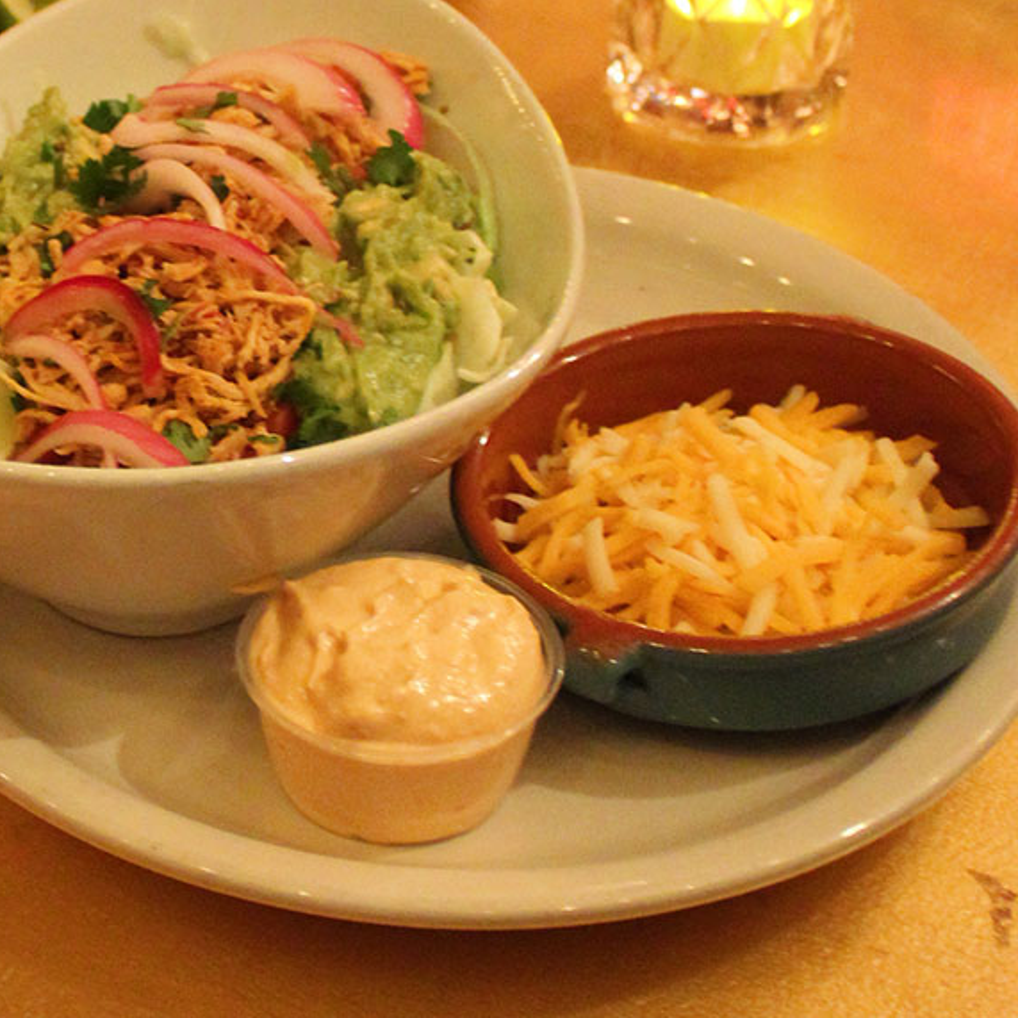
1. does the camera sit more than 100 centimeters from the white ceramic bowl seen at <243, 501>
no
2. How far apart are the white ceramic bowl seen at <243, 501> and the spot at pixel <328, 238> in real space, point to point, in centimetres?
9.8 centimeters or so.
3. how far is it the shredded cheese seen at <738, 516> to the blue-green glazed bowl seen at <767, 375>
I need it in centimetres.
I'd say 5.5 centimeters.
